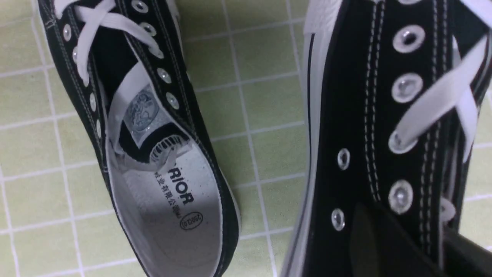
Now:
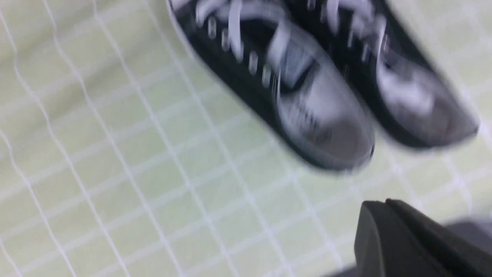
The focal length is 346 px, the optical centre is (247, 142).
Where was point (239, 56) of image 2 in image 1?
[84, 81]
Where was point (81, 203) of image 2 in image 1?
out of view
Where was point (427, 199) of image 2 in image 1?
out of view
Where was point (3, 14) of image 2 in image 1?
out of view
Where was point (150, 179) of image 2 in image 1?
out of view
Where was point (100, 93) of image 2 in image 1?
out of view
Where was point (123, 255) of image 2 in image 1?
out of view
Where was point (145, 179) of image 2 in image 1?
out of view
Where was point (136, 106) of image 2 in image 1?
out of view
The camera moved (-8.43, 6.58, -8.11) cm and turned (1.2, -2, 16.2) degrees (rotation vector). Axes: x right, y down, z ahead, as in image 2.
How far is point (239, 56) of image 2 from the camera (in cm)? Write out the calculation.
In image 1: (84, 81)
Lens distortion: small
Corrected for the turn = (84, 81) rotated by (-1.2, 2, -16.2) degrees = (89, 135)
Parallax in x = 89 - 239 = -150 px
Pixels from centre = 89 - 247 = -158 px
Depth = (focal length * move right - pixels from centre * move ahead) / parallax = (346 * (-8.43) - (-158) * (-8.11)) / (-150) = (-2916.78 - 1281.38) / (-150) = -4198.16 / (-150) = 28.0 cm
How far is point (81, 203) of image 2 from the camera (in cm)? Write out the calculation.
In image 1: out of view, so can't triangulate
Depth by eye ~ 35.2 cm
